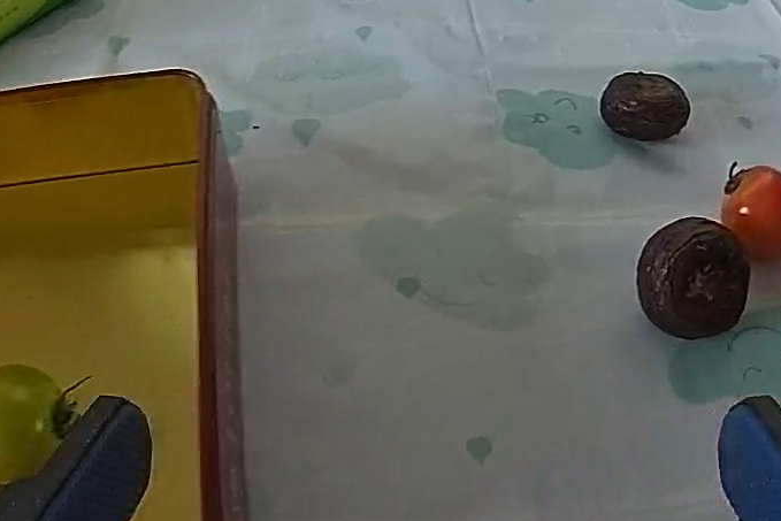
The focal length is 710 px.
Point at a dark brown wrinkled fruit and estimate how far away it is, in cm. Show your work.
Position in the image: (691, 269)
Endpoints: (693, 217), (693, 338)
Size in the image = 338 − 217 = 121 px
Real size ≈ 3.9 cm
Distance = focal length × real size ÷ size in the image = 710 × 3.9 ÷ 121 = 22.9 cm
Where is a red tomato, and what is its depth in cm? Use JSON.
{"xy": [762, 206], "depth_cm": 23.2}
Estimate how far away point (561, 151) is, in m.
0.28
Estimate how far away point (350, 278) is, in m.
0.24
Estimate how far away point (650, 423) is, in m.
0.21
